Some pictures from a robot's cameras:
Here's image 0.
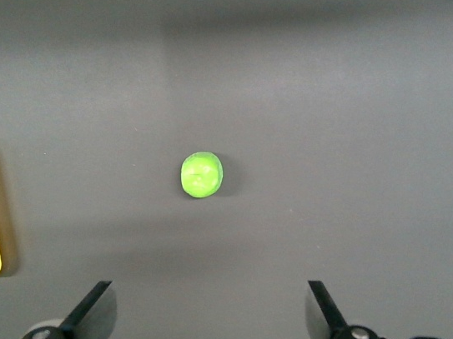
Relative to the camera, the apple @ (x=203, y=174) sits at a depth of 50.6 centimetres.
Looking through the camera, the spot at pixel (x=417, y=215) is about 57.7 centimetres away.
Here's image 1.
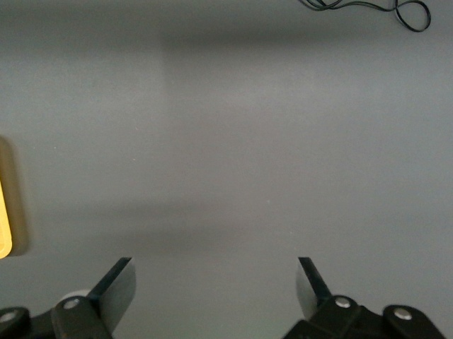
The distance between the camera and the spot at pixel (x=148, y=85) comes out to 54.3 centimetres.
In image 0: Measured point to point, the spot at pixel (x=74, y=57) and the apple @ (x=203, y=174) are 30.8 centimetres apart.
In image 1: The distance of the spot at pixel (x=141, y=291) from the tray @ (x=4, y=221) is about 31.9 centimetres.
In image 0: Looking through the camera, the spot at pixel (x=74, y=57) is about 55.8 centimetres away.
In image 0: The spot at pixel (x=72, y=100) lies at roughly 56.8 centimetres from the camera.
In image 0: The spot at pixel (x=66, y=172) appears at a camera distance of 58.6 centimetres.
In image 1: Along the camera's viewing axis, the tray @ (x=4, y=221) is 55.7 centimetres out.
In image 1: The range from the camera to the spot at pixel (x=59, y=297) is 61.4 centimetres.
